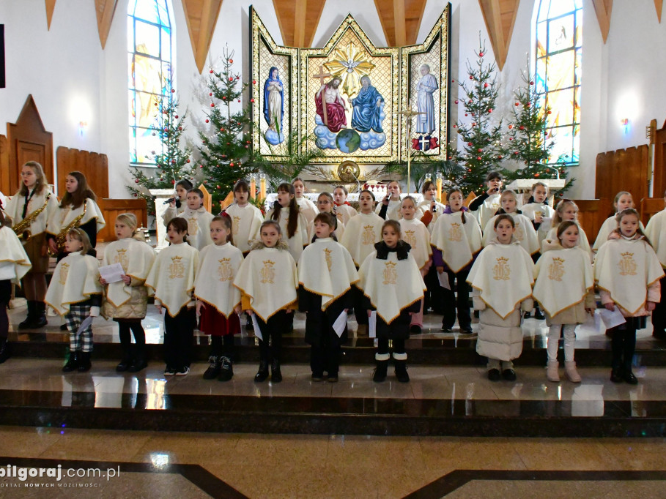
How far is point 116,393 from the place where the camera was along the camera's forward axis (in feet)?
13.0

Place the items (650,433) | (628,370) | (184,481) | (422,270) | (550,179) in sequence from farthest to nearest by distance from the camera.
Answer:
(550,179), (422,270), (628,370), (650,433), (184,481)

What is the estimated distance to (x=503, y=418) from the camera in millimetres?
3521

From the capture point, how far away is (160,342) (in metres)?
4.88

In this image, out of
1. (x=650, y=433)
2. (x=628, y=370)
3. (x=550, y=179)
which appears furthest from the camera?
(x=550, y=179)

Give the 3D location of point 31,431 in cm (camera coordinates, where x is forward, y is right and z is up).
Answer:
(361, -206, -125)

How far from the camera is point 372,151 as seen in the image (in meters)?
13.7

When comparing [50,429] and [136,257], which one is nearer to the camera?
[50,429]

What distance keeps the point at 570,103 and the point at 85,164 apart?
10.8 metres

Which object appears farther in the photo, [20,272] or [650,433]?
[20,272]

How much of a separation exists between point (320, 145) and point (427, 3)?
4.49 metres

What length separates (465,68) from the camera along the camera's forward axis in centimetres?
1303

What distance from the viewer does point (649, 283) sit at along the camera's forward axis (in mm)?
4199

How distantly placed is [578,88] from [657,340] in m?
8.70

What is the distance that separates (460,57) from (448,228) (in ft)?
30.1

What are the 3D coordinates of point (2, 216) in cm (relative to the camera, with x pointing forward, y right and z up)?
(482, -303, 31)

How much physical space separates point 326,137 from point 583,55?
620 centimetres

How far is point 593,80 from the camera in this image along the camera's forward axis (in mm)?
11646

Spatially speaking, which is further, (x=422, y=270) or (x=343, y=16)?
(x=343, y=16)

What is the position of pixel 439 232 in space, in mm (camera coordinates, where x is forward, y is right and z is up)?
(5356, 1073, 174)

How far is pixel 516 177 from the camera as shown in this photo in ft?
38.2

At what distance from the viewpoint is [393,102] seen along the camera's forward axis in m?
13.5

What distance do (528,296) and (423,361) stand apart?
1.08m
